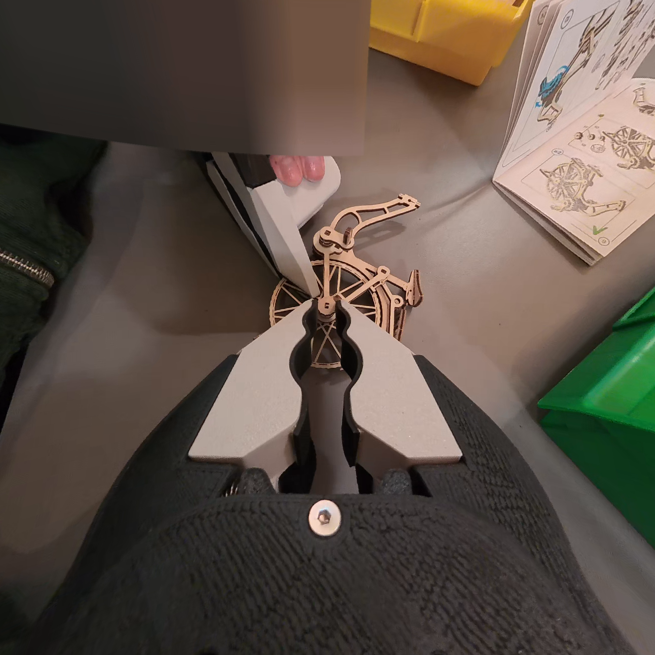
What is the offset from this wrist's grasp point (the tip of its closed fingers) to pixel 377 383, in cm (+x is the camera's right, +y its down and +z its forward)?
(1.6, 3.1, -6.9)

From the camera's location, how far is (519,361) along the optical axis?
0.167 m

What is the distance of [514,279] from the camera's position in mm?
182

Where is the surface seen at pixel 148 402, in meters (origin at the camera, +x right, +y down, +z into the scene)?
(-0.107, 0.045, 0.164)

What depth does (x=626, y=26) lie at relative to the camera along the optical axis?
16.2 centimetres

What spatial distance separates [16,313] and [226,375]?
0.514ft

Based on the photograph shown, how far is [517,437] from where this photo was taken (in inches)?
6.13

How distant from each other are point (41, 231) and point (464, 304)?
258 millimetres

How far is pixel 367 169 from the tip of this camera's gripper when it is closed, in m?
0.123

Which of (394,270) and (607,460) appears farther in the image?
(394,270)

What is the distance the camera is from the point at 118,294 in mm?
183

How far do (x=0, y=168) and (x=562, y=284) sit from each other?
0.325 m

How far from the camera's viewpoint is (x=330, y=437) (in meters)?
0.158

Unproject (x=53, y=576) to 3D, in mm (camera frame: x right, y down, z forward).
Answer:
(-141, 128, 141)

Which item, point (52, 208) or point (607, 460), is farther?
point (52, 208)

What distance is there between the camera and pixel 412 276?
16.7 cm

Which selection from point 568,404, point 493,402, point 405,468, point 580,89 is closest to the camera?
point 405,468

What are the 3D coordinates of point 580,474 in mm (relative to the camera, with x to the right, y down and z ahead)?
(139, 80, 150)

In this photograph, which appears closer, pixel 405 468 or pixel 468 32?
pixel 405 468

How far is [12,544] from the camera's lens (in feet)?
0.476

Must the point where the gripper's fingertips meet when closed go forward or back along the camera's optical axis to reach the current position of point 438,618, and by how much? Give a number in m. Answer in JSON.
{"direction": "back", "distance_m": 0.114}

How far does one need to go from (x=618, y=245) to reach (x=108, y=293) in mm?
345

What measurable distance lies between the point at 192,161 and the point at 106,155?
2.72 inches

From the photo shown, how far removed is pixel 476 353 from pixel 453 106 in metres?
0.202

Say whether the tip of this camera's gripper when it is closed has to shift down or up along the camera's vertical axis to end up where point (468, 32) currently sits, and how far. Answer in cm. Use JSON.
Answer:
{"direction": "up", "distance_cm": 19.4}

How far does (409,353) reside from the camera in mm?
97

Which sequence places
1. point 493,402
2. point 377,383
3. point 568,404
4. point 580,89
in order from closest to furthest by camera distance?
1. point 377,383
2. point 568,404
3. point 493,402
4. point 580,89
